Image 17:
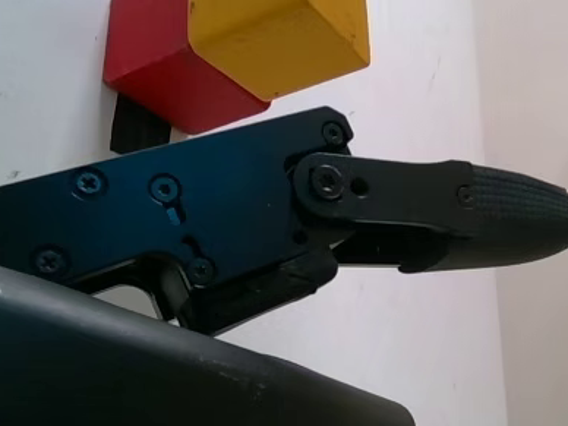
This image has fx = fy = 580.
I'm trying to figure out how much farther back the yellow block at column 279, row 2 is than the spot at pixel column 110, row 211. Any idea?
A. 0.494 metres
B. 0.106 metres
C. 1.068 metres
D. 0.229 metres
B

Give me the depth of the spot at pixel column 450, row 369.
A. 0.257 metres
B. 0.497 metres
B

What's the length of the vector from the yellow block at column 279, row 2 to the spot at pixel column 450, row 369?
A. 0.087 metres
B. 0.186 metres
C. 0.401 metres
C

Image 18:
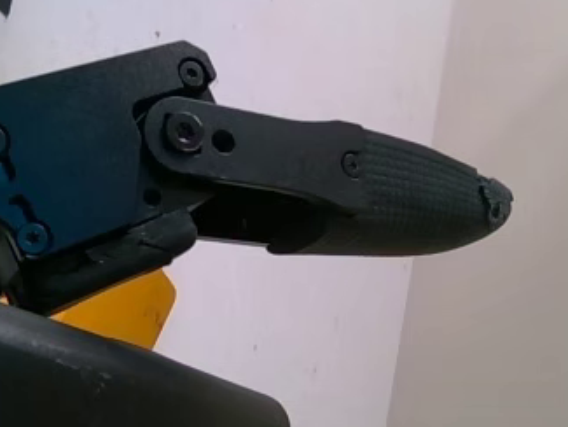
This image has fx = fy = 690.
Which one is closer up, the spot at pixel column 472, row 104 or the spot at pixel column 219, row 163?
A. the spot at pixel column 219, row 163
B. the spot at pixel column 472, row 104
A

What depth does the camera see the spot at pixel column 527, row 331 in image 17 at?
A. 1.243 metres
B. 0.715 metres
B

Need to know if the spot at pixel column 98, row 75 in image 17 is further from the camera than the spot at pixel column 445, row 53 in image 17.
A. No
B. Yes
A

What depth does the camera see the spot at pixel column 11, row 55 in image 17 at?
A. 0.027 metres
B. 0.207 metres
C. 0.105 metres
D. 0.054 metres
B

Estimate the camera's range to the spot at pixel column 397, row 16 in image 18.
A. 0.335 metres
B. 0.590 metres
B

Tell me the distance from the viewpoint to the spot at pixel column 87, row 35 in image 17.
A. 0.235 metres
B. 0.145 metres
A

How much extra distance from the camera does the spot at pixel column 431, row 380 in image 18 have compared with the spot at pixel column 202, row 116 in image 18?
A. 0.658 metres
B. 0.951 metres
A

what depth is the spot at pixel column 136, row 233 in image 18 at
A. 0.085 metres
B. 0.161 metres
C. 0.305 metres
A

